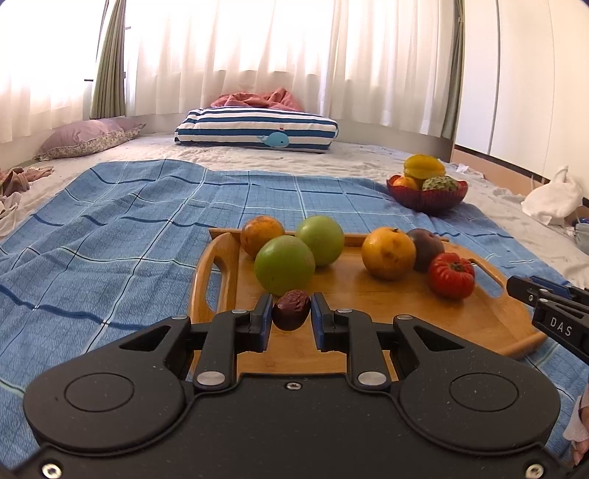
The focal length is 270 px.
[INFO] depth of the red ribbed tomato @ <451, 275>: 27 centimetres
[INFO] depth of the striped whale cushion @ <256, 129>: 109 centimetres
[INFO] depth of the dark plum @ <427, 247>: 33 centimetres
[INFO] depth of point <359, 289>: 29 centimetres
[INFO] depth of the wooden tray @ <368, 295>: 28 centimetres
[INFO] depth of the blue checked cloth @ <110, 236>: 33 centimetres
